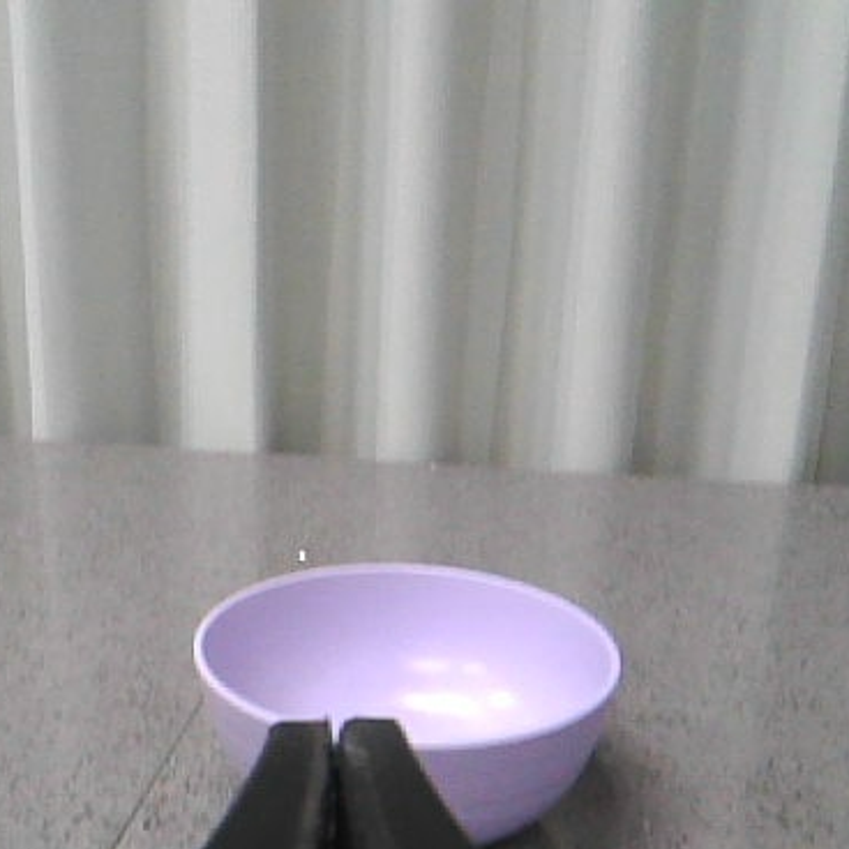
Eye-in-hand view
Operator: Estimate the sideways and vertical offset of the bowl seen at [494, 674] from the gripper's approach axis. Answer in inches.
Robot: Right by 2.3in, down by 5.0in
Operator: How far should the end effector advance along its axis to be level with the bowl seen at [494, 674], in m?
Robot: 0.256m
